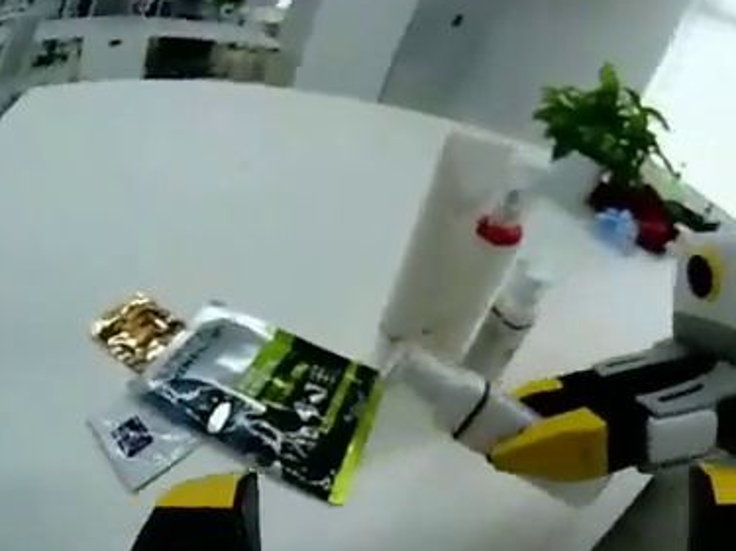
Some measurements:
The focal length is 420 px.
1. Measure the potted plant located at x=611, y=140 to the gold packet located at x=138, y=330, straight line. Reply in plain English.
A straight line from the potted plant located at x=611, y=140 to the gold packet located at x=138, y=330 would be 98.0 cm long.
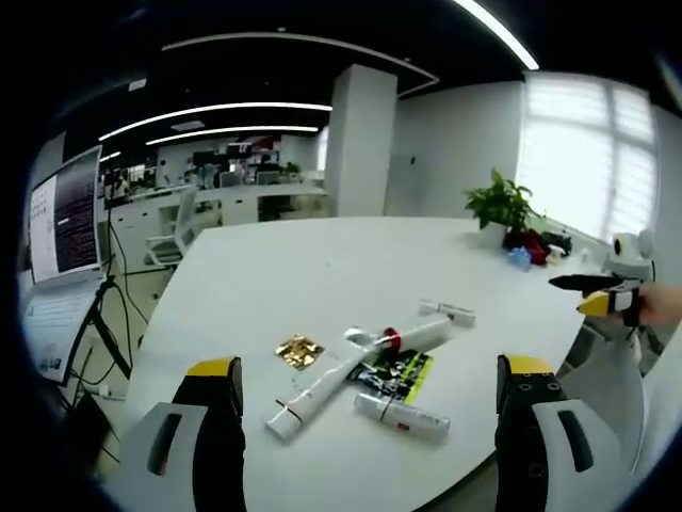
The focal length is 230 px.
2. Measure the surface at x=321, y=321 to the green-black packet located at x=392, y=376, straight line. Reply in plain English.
A straight line from the surface at x=321, y=321 to the green-black packet located at x=392, y=376 would be 17.6 cm long.
